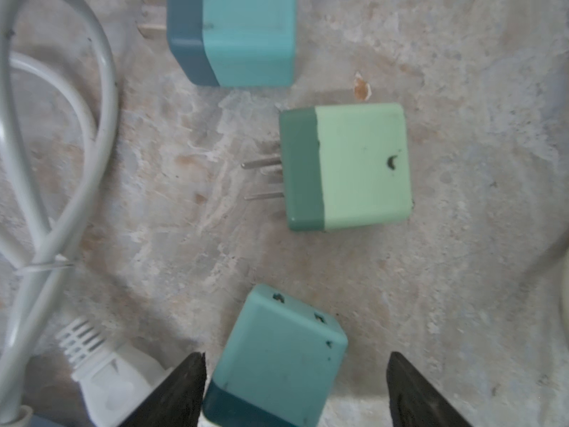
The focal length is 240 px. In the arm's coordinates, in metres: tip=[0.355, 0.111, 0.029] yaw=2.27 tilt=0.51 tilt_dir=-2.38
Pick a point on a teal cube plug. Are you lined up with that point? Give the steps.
Teal cube plug: at (270, 386)
Where the gripper would land: (286, 367)
Offset right in the picture: about -0.005 m
Offset up in the picture: about -0.001 m
Picture right, in the arm's axes = (cos(yaw), sin(yaw)) = (cos(2.27), sin(2.27)) = (-0.644, 0.765)
Picture up, in the arm's axes = (-sin(yaw), cos(yaw)) = (-0.765, -0.644)
Move = offset right * picture right + offset up * picture up = -0.005 * (-0.644, 0.765) + (-0.001) * (-0.765, -0.644) = (0.004, -0.003) m
New position = tip + move = (0.355, 0.111) + (0.004, -0.003) = (0.359, 0.108) m
Length of the move = sqrt(0.004^2 + (-0.003)^2) = 0.005 m
Lined up (within 0.02 m)? 0.005 < 0.02, so yes
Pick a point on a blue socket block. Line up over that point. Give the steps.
Blue socket block: at (229, 39)
Where the gripper would land: (286, 367)
Offset right in the picture: about -0.019 m
Offset up in the picture: about 0.113 m
Picture right, in the arm's axes = (cos(yaw), sin(yaw)) = (cos(2.27), sin(2.27)) = (-0.644, 0.765)
Picture up, in the arm's axes = (-sin(yaw), cos(yaw)) = (-0.765, -0.644)
Move = offset right * picture right + offset up * picture up = -0.019 * (-0.644, 0.765) + 0.113 * (-0.765, -0.644) = (-0.074, -0.087) m
New position = tip + move = (0.355, 0.111) + (-0.074, -0.087) = (0.281, 0.024) m
Length of the move = sqrt((-0.074)^2 + (-0.087)^2) = 0.114 m
Lined up to begin with (within 0.02 m)? 0.114 >= 0.02, so no
